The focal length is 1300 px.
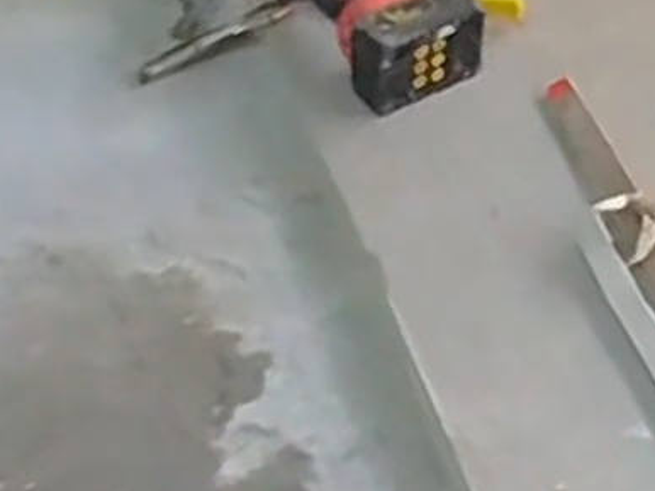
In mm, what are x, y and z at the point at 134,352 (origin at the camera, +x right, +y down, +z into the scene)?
(-140, 78, 968)

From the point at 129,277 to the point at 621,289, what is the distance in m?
0.381

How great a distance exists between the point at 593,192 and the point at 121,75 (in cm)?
45.6

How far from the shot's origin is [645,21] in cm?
113.9

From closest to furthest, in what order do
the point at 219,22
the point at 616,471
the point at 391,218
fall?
the point at 616,471, the point at 391,218, the point at 219,22

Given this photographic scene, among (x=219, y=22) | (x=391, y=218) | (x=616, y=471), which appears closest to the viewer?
(x=616, y=471)

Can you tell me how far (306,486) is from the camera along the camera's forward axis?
86.3cm

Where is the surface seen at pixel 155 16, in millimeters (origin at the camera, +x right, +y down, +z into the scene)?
(-164, -219, 1255)

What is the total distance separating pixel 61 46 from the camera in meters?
1.233

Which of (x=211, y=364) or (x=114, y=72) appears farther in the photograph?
(x=114, y=72)

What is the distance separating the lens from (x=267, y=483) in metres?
0.868

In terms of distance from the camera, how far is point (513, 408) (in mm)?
852

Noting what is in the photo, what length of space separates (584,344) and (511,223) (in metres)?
0.128

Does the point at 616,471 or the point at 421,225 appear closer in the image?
the point at 616,471

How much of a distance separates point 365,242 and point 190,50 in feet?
1.073

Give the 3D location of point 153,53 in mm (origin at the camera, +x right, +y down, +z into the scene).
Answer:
(-160, -177, 1213)

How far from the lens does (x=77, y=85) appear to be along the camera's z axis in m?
1.194

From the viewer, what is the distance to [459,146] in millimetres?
1036

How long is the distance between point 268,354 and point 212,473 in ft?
0.347

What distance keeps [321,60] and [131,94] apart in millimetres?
173

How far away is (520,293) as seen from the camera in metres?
0.923

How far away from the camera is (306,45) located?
1183mm

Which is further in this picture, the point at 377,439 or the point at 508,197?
the point at 508,197
